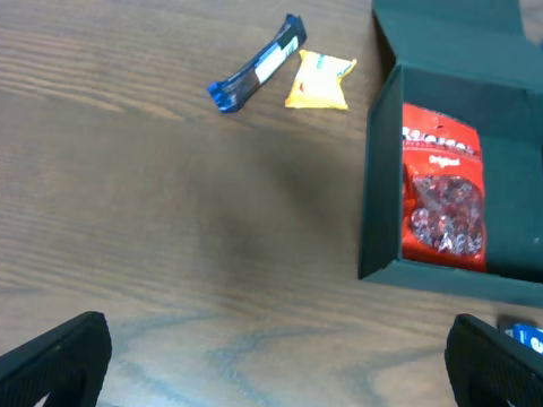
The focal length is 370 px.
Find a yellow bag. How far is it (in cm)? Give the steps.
Pixel: (316, 92)
Edges: (316, 107), (325, 56)
Size in the image = √((325 - 316)² + (107 - 56)²) = 52 px
Physical size ≈ 5.5 cm
Distance = focal length · physical size / size in the image = 370 · 5.5 / 52 = 39.1 cm
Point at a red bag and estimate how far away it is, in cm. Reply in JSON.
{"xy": [445, 235], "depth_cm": 30.9}
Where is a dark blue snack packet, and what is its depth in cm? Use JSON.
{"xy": [231, 91], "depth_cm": 35.8}
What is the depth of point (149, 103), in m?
0.37
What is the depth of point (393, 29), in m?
0.39
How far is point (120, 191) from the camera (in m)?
0.34
